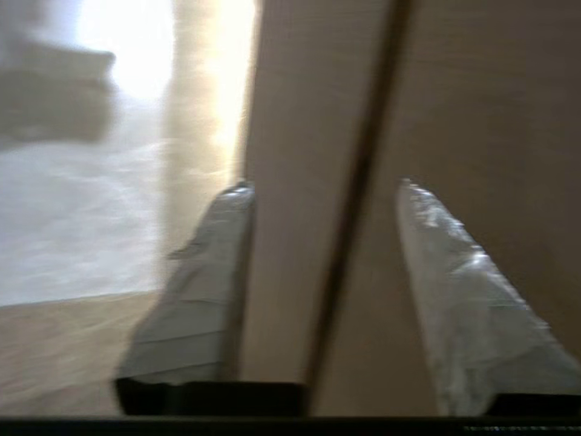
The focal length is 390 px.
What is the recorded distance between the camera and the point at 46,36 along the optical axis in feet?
1.877

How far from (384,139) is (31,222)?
25.60 inches

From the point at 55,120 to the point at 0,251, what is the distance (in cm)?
25.7

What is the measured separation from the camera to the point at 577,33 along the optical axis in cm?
16.5

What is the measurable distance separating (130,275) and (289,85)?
56.2 cm

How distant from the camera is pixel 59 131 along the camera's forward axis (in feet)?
2.062

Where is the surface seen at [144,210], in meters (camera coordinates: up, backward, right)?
(0.015, -0.739, -0.276)

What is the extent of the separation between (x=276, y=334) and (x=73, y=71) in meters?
0.506

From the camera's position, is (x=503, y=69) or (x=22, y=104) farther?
(x=22, y=104)

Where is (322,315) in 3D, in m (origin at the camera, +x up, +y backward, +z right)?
(-0.093, -0.371, 0.031)

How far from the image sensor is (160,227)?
2.515ft

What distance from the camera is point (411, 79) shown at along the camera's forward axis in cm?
25.3

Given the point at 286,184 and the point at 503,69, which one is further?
the point at 286,184

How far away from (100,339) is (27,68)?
46.7 cm

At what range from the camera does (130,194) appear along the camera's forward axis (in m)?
0.715

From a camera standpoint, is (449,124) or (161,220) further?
(161,220)

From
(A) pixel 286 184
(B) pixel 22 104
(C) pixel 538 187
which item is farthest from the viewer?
(B) pixel 22 104

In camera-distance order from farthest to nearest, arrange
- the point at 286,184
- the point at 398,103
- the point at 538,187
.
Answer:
the point at 286,184, the point at 398,103, the point at 538,187

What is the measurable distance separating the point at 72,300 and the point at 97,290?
1.91 inches

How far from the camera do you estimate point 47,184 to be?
2.151 ft

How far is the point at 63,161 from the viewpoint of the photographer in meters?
0.650

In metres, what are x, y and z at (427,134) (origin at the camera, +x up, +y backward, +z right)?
(0.053, -0.243, 0.086)

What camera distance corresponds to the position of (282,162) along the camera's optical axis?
0.423 meters
